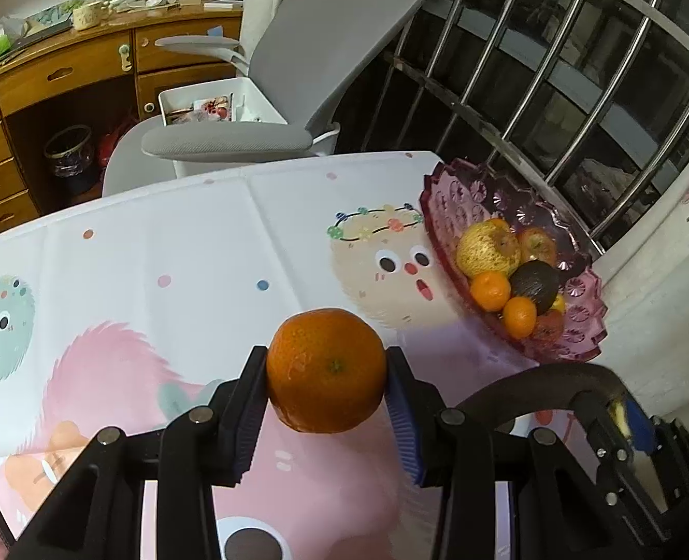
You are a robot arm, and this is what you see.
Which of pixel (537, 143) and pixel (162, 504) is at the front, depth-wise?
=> pixel (162, 504)
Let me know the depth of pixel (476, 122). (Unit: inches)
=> 20.2
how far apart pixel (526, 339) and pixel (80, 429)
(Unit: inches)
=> 15.2
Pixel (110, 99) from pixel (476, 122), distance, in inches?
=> 49.0
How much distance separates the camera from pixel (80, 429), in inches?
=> 6.3
